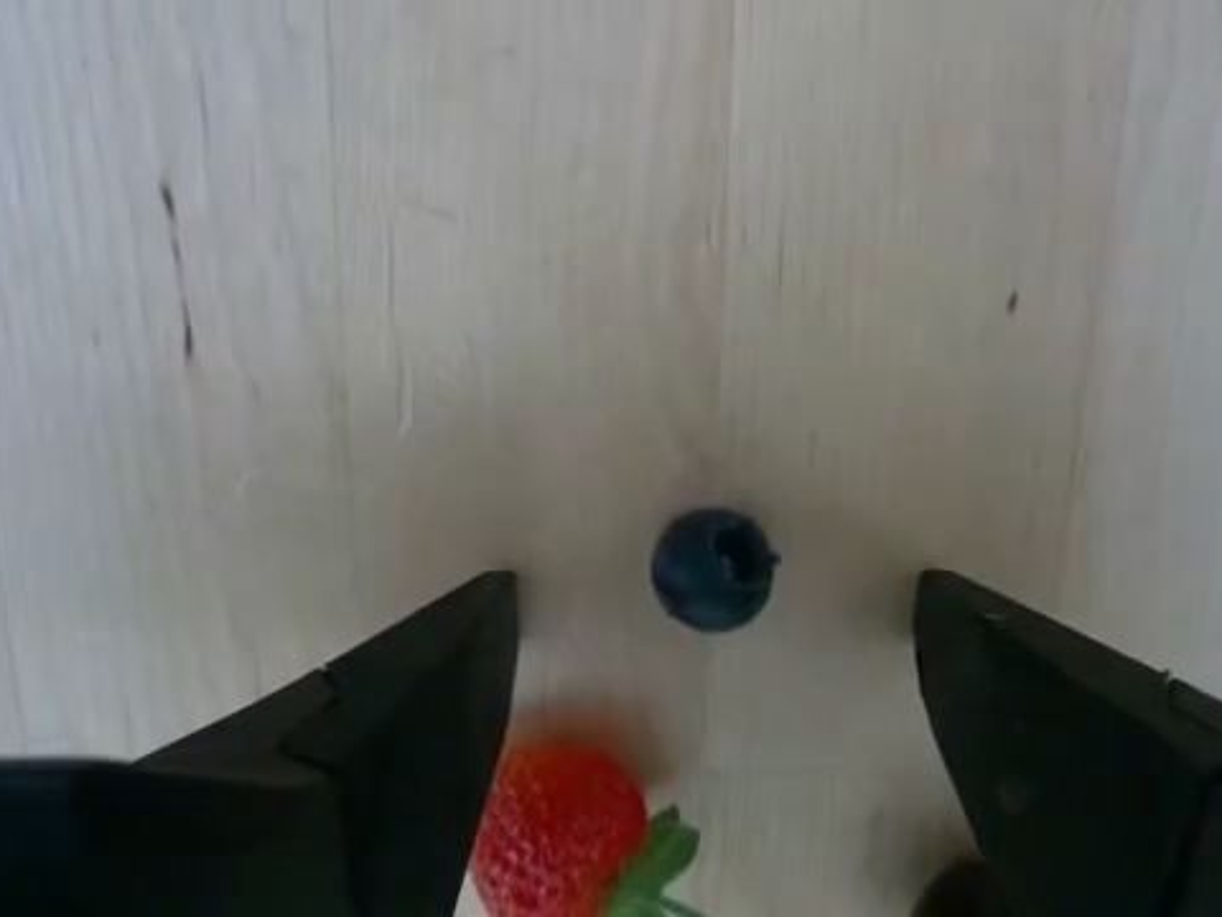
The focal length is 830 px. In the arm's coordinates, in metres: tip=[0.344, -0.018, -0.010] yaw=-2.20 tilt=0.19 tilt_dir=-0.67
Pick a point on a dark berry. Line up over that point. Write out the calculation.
Dark berry: at (714, 566)
Where the gripper would land: (722, 610)
Offset right in the picture ≈ -0.002 m
Offset up in the picture ≈ 0.008 m
Picture right, in the arm's axes = (cos(yaw), sin(yaw)) = (cos(-2.20), sin(-2.20)) = (-0.589, -0.808)
Picture up, in the arm's axes = (-sin(yaw), cos(yaw)) = (0.808, -0.589)
Move = offset right * picture right + offset up * picture up = -0.002 * (-0.589, -0.808) + 0.008 * (0.808, -0.589) = (0.008, -0.003) m
New position = tip + move = (0.344, -0.018) + (0.008, -0.003) = (0.352, -0.021) m
Distance to move = sqrt(0.008^2 + (-0.003)^2) = 0.009 m
Lined up already (within 0.02 m)? 0.009 < 0.02, so yes
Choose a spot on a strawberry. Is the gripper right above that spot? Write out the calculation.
Strawberry: at (558, 834)
Where the gripper would land: (722, 610)
Offset right in the picture ≈ -0.021 m
Offset up in the picture ≈ -0.025 m
Picture right, in the arm's axes = (cos(yaw), sin(yaw)) = (cos(-2.20), sin(-2.20)) = (-0.589, -0.808)
Picture up, in the arm's axes = (-sin(yaw), cos(yaw)) = (0.808, -0.589)
Move = offset right * picture right + offset up * picture up = -0.021 * (-0.589, -0.808) + (-0.025) * (0.808, -0.589) = (-0.008, 0.032) m
New position = tip + move = (0.344, -0.018) + (-0.008, 0.032) = (0.336, 0.014) m
Distance to move = sqrt((-0.008)^2 + 0.032^2) = 0.033 m
Lined up (within 0.02 m)? 0.033 >= 0.02, so no
